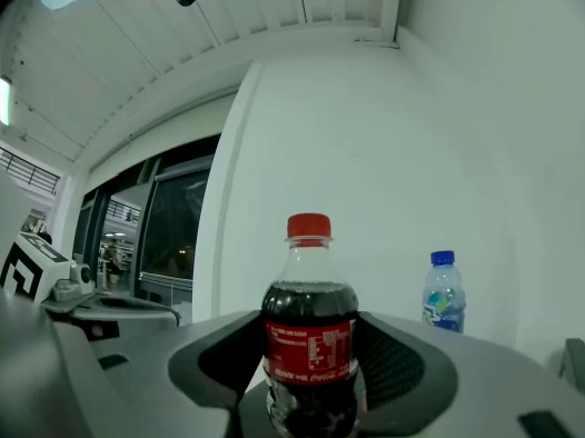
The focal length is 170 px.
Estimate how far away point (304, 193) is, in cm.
53.4
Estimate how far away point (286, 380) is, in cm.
7.3
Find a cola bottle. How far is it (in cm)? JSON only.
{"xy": [311, 362], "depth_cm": 7.2}
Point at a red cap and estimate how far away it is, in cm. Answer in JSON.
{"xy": [309, 227], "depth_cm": 9.7}
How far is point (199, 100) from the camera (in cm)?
106.0
